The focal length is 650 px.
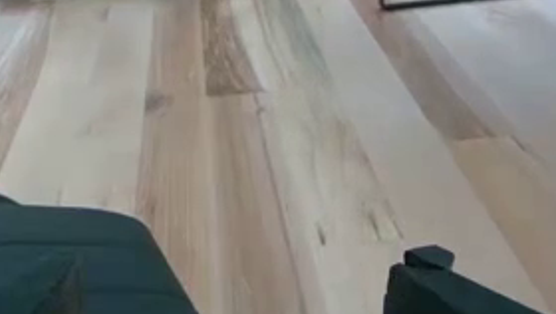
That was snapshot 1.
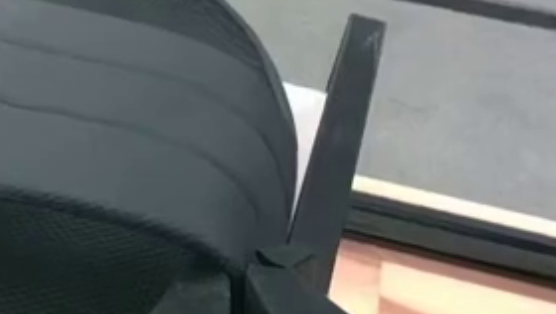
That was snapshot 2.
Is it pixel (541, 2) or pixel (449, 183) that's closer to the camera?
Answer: pixel (449, 183)
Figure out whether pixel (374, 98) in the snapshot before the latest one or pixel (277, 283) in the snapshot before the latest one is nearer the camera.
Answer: pixel (277, 283) in the snapshot before the latest one
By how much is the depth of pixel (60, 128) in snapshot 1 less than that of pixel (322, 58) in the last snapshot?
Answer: 126.3 cm
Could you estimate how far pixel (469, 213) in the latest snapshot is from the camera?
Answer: about 37.5 cm
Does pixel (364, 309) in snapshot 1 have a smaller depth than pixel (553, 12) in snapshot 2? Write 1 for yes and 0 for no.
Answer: 1
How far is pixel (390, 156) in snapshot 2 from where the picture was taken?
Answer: about 151.6 cm
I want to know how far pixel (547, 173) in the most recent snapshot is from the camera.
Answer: about 155.9 cm
